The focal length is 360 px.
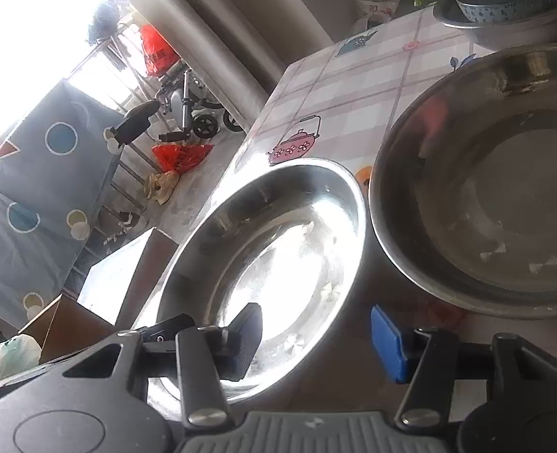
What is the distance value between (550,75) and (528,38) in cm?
5.9

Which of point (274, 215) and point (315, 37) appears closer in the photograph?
point (274, 215)

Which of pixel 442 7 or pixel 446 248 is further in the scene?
pixel 442 7

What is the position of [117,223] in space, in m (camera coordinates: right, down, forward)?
(-1.063, -0.017, 2.216)

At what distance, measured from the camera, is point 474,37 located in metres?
0.257

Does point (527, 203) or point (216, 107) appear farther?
point (216, 107)

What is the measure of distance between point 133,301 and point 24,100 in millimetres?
2055

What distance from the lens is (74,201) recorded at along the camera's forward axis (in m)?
2.012

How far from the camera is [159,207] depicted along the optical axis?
2168 millimetres

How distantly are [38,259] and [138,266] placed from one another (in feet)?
5.316

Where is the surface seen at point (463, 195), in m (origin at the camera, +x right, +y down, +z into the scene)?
(0.111, -0.019, 0.199)

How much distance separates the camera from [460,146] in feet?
0.699

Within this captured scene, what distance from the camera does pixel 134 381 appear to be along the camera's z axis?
6.9 centimetres

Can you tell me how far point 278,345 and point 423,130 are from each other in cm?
17.0

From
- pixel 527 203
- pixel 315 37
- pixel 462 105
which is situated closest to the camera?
pixel 527 203

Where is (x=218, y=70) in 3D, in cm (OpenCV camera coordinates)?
(-28.0, -69.8, 151.3)

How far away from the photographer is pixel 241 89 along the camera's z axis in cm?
156.9

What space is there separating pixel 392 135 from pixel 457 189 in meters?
0.056

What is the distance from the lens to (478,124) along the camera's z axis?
21.0 centimetres

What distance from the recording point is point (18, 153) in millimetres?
1760

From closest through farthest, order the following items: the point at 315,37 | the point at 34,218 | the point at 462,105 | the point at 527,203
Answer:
the point at 527,203 → the point at 462,105 → the point at 315,37 → the point at 34,218

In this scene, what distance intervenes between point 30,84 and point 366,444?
265.5cm

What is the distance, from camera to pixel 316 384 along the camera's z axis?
0.626 ft
